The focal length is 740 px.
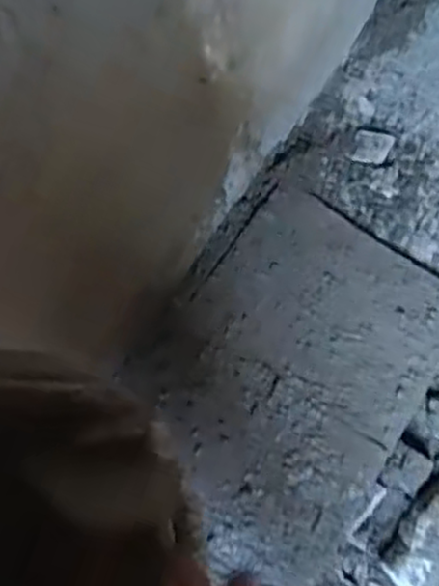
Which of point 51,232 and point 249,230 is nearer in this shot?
point 51,232

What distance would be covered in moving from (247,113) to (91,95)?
47.6 cm

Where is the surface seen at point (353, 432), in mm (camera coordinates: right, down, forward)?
(263, 272, 1476)

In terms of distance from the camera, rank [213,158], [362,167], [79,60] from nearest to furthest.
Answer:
[79,60], [213,158], [362,167]

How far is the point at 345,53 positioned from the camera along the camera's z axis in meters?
1.84

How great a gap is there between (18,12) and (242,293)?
90.9 cm

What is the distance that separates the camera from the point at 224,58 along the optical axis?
4.023 ft

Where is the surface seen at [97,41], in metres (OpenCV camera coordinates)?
(-0.155, -0.321, 0.936)

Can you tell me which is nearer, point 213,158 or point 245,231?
point 213,158

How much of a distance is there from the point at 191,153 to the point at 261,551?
0.74m

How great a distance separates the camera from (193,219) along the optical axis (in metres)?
1.47

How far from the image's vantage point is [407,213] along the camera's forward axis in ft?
5.59

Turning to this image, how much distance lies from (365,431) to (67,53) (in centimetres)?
93.9

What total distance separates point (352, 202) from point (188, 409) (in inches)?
23.67

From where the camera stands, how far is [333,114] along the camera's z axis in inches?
70.70

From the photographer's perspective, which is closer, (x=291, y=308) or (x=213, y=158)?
(x=213, y=158)

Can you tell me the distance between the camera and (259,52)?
1323 millimetres

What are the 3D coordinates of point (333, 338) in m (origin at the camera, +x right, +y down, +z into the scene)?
(0.238, 0.094, 1.555)

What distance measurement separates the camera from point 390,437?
4.844 feet

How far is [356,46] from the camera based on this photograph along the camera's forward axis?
1.87 metres

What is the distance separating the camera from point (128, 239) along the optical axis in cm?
128.4

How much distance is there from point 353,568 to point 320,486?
0.18 metres

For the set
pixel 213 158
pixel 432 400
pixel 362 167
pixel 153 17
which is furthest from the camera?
pixel 362 167
